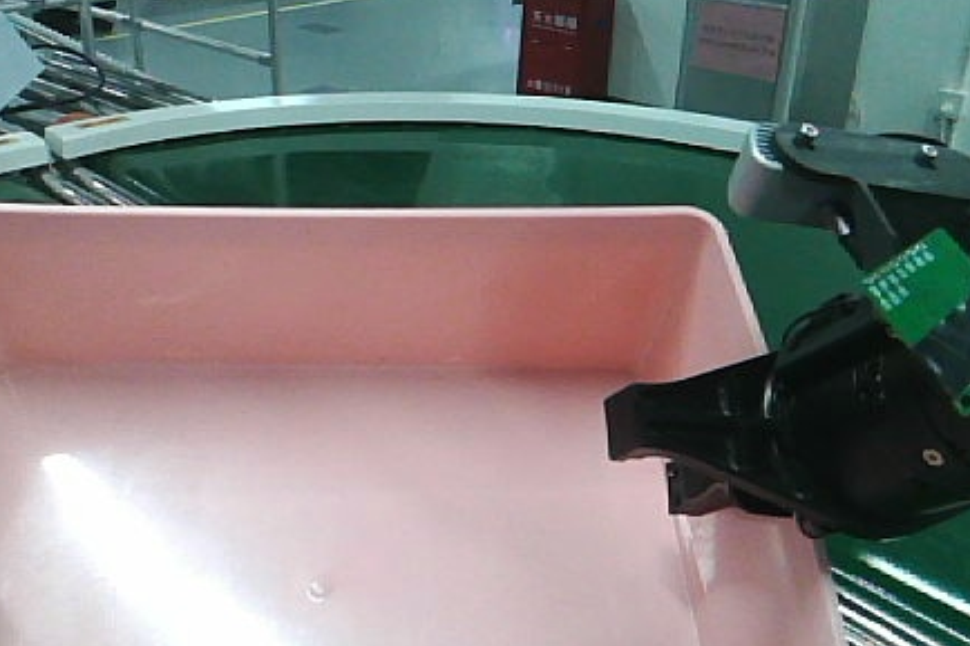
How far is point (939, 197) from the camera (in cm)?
34.4
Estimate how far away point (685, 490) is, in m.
0.411
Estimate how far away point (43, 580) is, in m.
0.443
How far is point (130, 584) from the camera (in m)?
0.442
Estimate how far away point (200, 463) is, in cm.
47.6
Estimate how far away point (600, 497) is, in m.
0.473
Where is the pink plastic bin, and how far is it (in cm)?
(287, 535), 45.7 cm
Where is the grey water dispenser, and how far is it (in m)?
(774, 21), 3.275 m
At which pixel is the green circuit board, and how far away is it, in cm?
(928, 296), 28.0 cm
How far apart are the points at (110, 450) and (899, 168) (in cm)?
32.9
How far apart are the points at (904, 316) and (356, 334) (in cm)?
26.1
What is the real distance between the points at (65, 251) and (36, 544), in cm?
12.1
